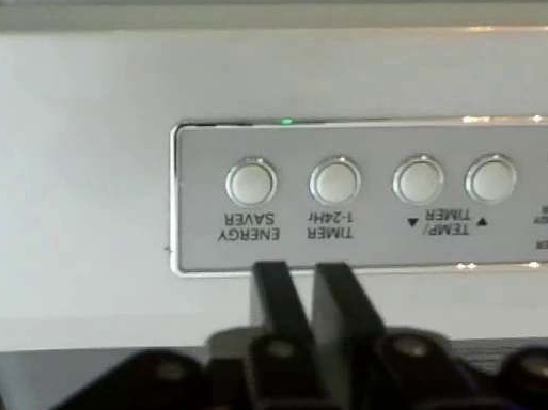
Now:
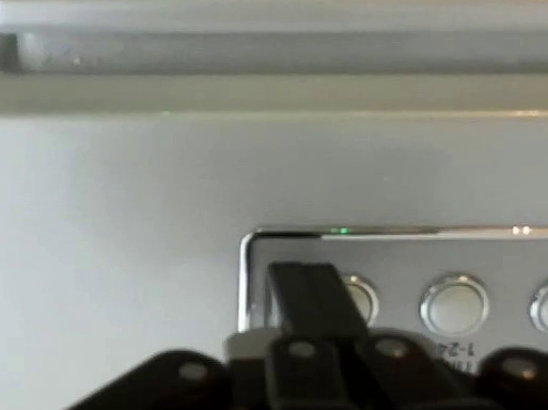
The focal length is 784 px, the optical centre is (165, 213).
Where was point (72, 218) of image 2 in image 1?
[39, 114]
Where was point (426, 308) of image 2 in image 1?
[314, 183]
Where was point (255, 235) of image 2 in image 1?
[181, 126]
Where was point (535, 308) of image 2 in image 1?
[396, 182]
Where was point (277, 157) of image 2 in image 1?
[195, 64]
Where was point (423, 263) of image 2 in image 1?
[311, 147]
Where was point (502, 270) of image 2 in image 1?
[370, 152]
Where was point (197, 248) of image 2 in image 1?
[136, 137]
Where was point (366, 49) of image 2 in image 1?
out of view
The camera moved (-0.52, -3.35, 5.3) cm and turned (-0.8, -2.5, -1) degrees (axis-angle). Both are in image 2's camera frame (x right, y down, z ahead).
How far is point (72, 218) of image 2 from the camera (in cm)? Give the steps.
In image 1: (39, 114)
Lens distortion: small
With the camera's turn undone = (39, 114) rotated by (0.8, 2.5, 1) degrees = (75, 102)
Disparity in y = 102 - 218 = -116 px
Pixels from centre = 102 - 213 = -111 px
Depth = (focal length · move down - pixels from centre · move ahead) / disparity = (784 · (-3.35) - (-111) · 5.3) / (-116) = (-2626.4 - (-588.3)) / (-116) = -2038.1 / (-116) = 17.6 cm
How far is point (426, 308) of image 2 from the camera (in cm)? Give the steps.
In image 1: (314, 183)
Lens distortion: small
With the camera's turn undone = (314, 183) rotated by (0.8, 2.5, 1) degrees = (350, 175)
Disparity in y = 175 - 308 = -133 px
Pixels from centre = 175 - 213 = -38 px
Depth = (focal length · move down - pixels from centre · move ahead) / disparity = (784 · (-3.35) - (-38) · 5.3) / (-133) = (-2626.4 - (-201.4)) / (-133) = -2425 / (-133) = 18.2 cm
